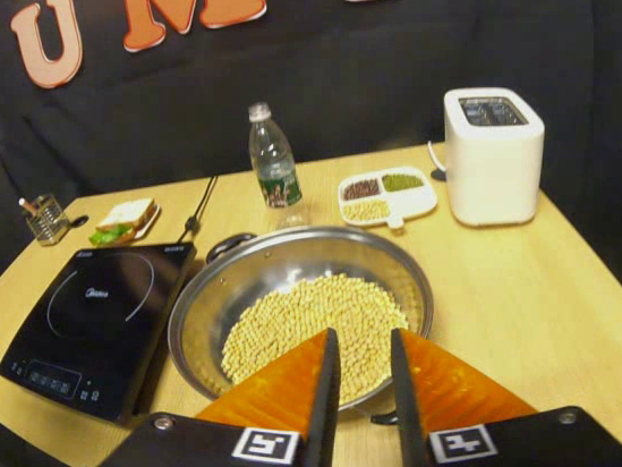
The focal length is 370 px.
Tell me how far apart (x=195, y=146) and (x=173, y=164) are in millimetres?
88

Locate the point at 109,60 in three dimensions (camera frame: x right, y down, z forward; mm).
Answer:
(-512, -439, 689)

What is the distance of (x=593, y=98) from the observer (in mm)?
629

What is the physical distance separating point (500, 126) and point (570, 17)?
500 millimetres

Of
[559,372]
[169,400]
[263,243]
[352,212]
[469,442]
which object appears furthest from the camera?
[352,212]

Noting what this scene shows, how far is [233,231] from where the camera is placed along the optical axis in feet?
2.067

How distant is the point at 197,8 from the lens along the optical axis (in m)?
0.615

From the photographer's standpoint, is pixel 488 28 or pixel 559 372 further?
pixel 488 28

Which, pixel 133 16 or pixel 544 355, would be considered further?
pixel 133 16

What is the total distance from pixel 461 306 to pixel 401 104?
1.850 ft

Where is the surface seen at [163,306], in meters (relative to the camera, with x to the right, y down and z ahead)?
(-0.185, 0.109, 0.423)

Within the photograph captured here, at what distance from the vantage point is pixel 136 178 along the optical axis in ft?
2.978

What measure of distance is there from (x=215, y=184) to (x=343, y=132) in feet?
1.084

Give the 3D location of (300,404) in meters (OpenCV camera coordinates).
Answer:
(-0.005, 0.060, 0.101)

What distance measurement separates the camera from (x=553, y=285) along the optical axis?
13.57 inches

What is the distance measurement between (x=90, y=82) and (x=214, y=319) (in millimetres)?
762

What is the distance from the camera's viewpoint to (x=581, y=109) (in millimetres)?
668

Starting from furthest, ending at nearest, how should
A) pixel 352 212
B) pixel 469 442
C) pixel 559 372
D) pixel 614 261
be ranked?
pixel 614 261 > pixel 352 212 > pixel 559 372 > pixel 469 442

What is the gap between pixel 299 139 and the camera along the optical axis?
82.5 cm

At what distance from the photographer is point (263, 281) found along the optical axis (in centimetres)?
44.9

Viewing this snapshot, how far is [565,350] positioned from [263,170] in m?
0.455

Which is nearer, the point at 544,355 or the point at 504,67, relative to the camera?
the point at 544,355

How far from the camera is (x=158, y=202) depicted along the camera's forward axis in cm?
80.8
